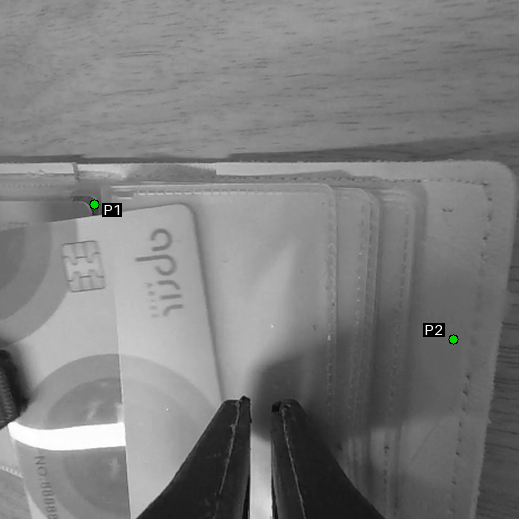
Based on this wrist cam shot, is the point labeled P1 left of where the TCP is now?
Yes.
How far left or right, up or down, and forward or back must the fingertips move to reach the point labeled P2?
Right: 1.4 inches, then up: 1.0 inches, then back: 0.1 inches.
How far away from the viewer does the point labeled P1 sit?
4.4 inches.
